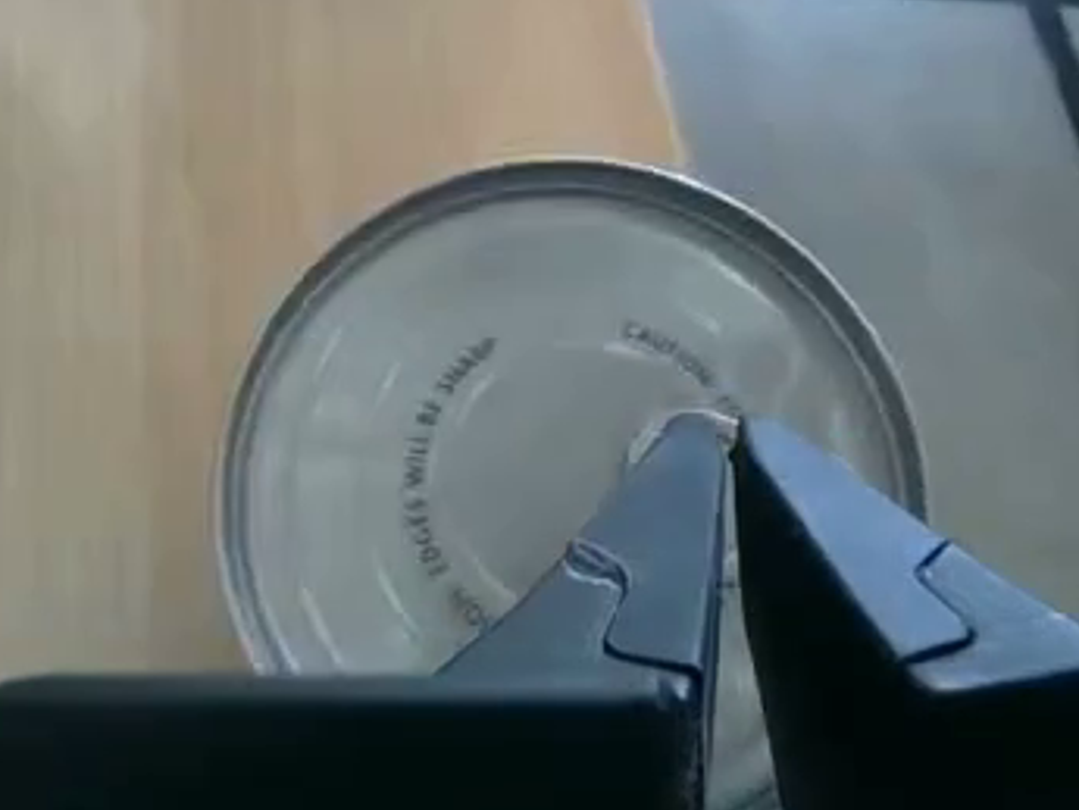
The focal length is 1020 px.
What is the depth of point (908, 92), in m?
1.601
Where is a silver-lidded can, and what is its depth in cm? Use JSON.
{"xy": [567, 301], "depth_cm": 13.1}
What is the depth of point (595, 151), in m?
0.219
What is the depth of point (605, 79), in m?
0.227
